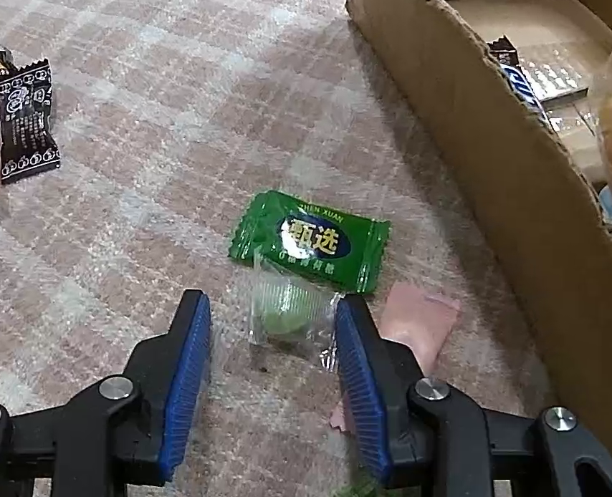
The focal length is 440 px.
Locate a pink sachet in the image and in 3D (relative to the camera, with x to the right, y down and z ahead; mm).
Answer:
[416, 329], at (32, 24, 126)

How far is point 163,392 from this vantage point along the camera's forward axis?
7.9 centimetres

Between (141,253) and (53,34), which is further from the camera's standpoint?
(53,34)

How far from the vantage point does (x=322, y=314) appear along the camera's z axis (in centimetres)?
12.9

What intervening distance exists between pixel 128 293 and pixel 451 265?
0.10 m

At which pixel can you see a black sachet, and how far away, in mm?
(29,128), 145 mm

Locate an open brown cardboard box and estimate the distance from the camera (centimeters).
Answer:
[481,85], 10.0 centimeters

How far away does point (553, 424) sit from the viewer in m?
0.07

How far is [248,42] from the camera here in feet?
0.57

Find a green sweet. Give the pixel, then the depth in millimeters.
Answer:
[291,314], 127 millimeters

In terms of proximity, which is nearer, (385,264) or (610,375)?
(610,375)

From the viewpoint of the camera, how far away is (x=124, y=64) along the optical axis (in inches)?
6.63

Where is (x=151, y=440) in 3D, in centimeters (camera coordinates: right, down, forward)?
(-2.6, 3.5, 7.0)

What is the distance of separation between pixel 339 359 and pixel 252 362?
0.03 meters

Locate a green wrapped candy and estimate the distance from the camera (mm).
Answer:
[312,243], 133 mm

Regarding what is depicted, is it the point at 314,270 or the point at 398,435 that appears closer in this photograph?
the point at 398,435

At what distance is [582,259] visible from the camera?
0.09 meters

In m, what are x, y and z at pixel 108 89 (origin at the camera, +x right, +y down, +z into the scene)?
(-0.082, -0.065, 0.162)

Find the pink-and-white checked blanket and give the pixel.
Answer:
(137, 42)

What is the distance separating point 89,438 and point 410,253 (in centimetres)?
10.7

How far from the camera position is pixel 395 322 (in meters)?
0.13

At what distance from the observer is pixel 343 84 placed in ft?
0.55

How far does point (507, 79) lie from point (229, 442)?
0.384 feet
